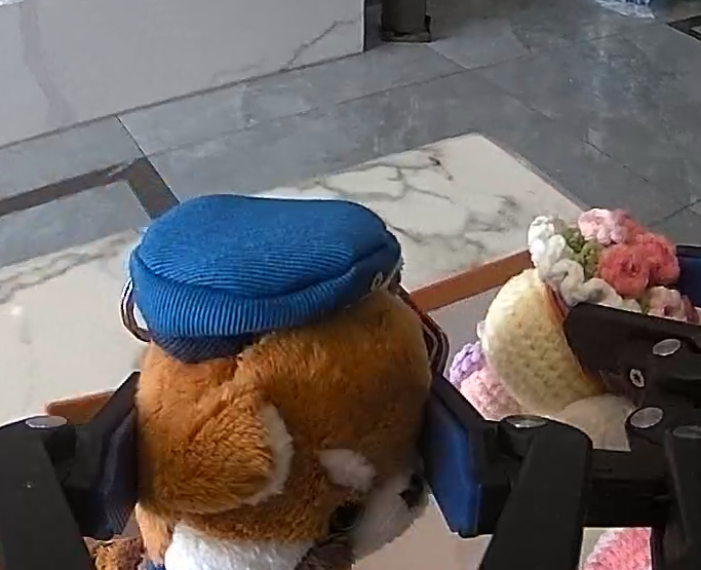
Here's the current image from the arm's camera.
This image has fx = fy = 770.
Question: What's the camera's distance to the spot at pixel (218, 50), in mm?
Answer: Roughly 1593 mm.

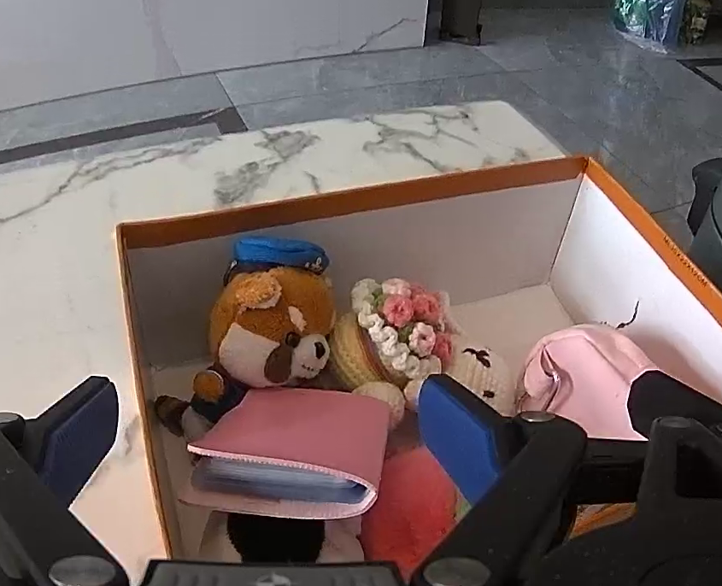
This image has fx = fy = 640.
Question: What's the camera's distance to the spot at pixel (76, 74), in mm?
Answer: Roughly 1383 mm.

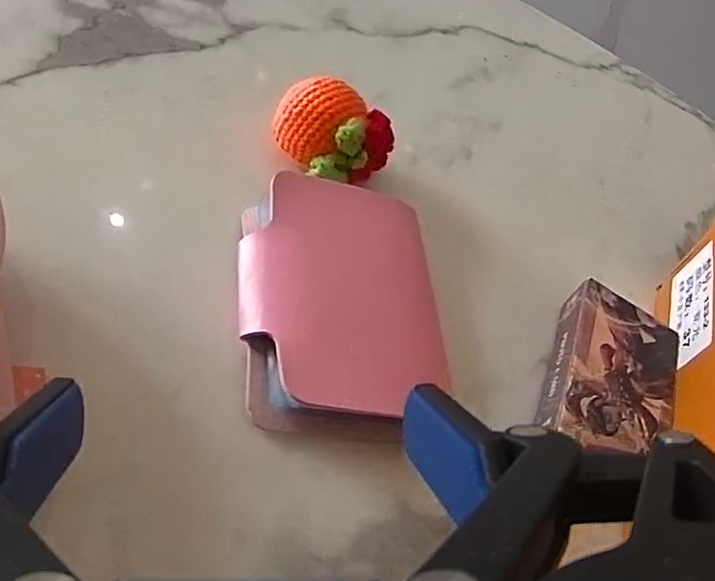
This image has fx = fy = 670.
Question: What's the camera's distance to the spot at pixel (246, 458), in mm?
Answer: Roughly 222 mm.

